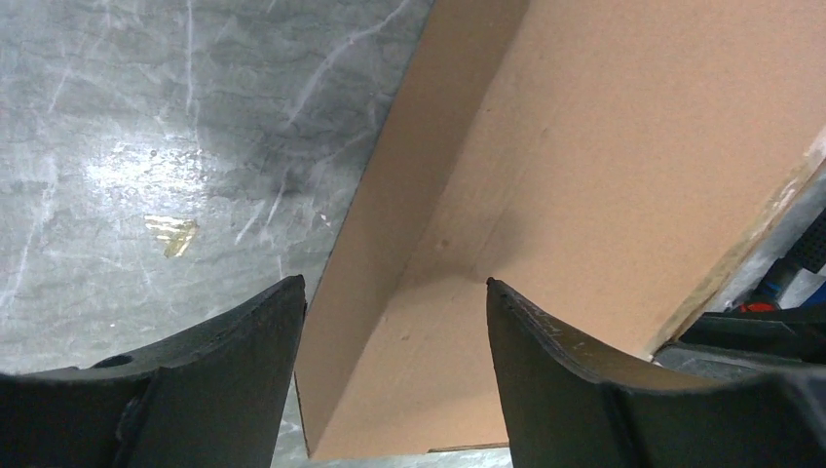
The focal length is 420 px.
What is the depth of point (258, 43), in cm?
14.8
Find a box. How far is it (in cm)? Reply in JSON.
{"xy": [597, 155], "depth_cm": 14.2}
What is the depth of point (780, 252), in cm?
35.5
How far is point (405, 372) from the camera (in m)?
0.168
